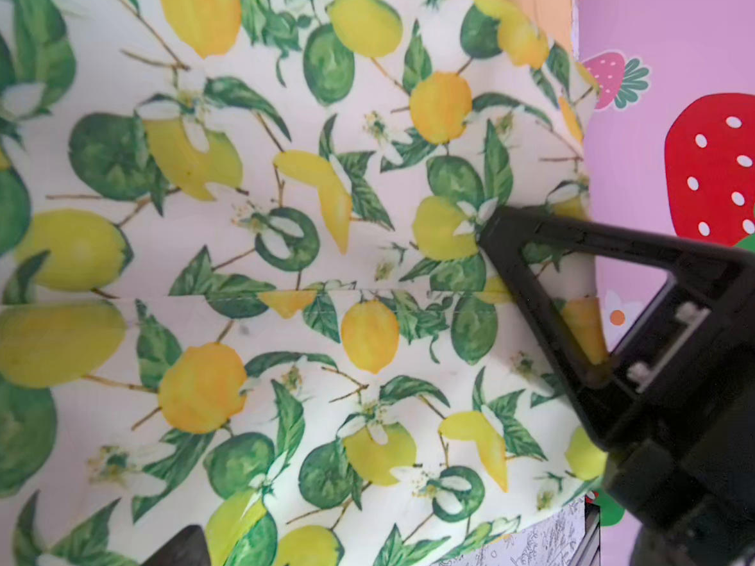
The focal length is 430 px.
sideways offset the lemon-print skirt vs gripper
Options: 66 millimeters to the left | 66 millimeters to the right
66 millimeters to the left
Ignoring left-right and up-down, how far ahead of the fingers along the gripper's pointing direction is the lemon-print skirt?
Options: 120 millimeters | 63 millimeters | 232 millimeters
63 millimeters
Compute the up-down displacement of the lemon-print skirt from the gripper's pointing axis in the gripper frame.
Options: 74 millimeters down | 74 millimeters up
74 millimeters up
